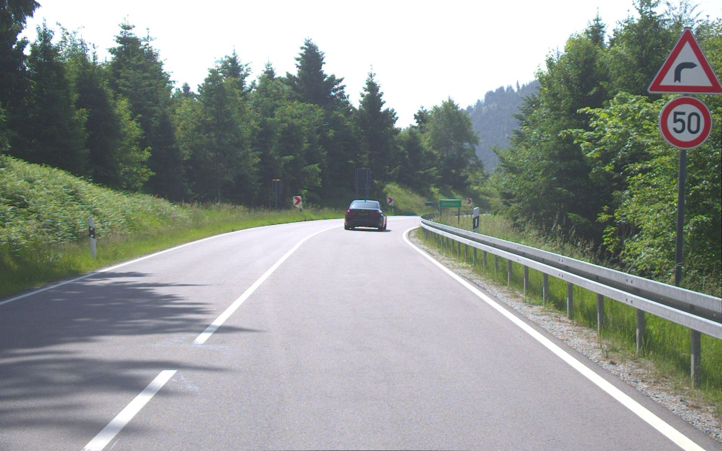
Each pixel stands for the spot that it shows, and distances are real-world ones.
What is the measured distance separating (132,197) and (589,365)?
124 ft

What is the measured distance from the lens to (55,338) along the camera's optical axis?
1368cm

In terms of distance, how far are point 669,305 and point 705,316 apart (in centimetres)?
109

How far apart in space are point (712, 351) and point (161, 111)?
6592 centimetres

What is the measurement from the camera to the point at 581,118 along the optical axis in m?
46.3

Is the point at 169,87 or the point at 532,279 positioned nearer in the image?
the point at 532,279

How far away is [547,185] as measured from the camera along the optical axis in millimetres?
46557

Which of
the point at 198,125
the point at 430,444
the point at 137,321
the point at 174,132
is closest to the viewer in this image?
the point at 430,444

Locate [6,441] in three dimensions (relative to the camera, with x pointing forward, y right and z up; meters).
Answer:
(8.04, -2.20, -1.37)

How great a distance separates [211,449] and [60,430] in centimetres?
117

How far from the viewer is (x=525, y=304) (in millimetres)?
18172

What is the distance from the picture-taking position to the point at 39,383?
10.4 meters

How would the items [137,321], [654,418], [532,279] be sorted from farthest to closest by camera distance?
[532,279] > [137,321] > [654,418]

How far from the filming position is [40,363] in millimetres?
11635

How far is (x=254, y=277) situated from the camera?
22367 millimetres

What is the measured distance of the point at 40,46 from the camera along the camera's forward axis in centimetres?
5479

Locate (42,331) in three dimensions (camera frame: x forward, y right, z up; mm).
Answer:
(14509, -3559, -1235)

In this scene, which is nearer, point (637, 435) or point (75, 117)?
point (637, 435)

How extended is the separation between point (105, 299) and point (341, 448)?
11472 millimetres

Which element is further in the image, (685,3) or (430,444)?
(685,3)

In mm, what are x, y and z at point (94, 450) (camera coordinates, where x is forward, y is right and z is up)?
(7535, -1546, -1331)

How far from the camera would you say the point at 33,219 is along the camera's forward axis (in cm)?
3204

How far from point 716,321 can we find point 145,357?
5.08m
